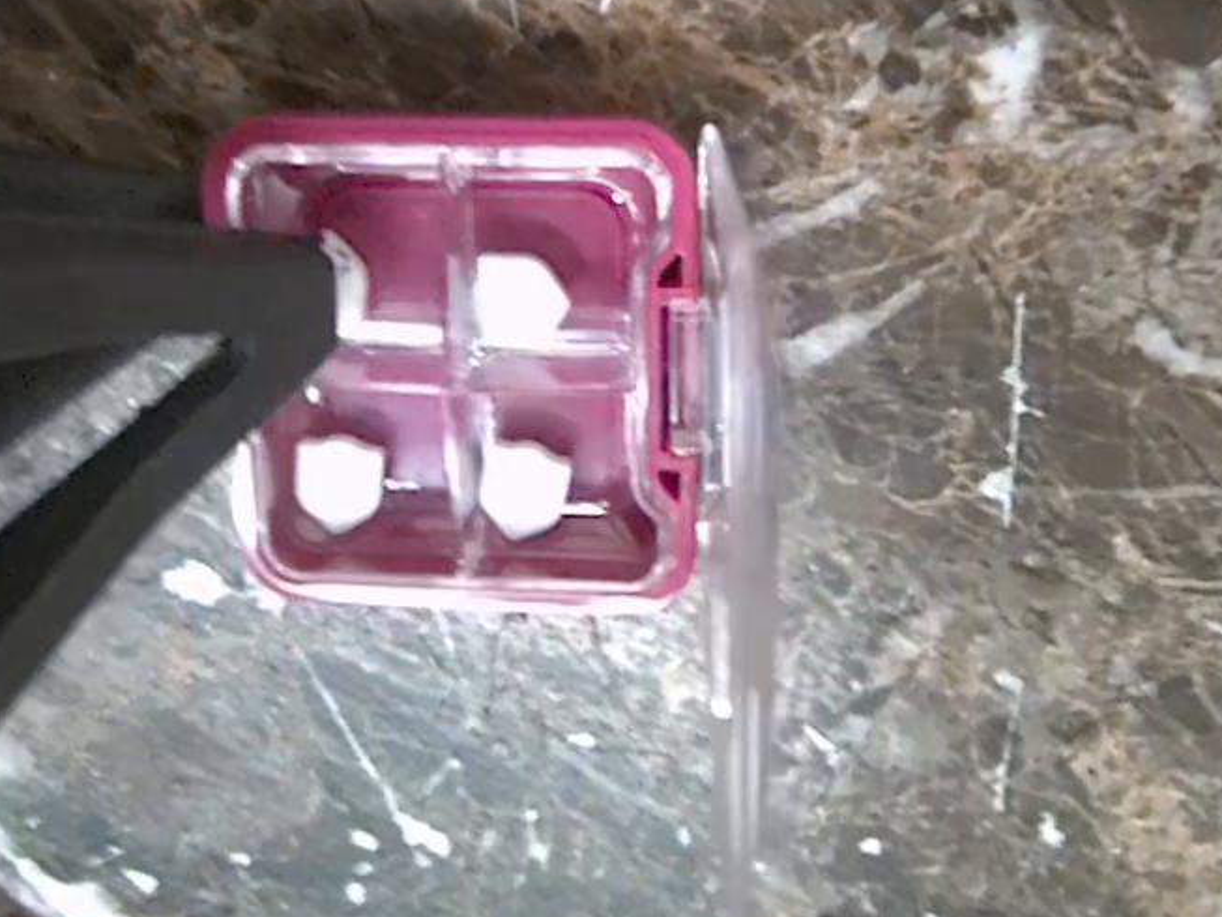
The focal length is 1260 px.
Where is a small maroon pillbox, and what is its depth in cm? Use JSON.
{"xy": [466, 360], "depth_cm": 18.3}
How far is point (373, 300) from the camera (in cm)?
18.1
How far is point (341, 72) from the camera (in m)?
0.183
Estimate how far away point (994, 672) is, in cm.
20.1
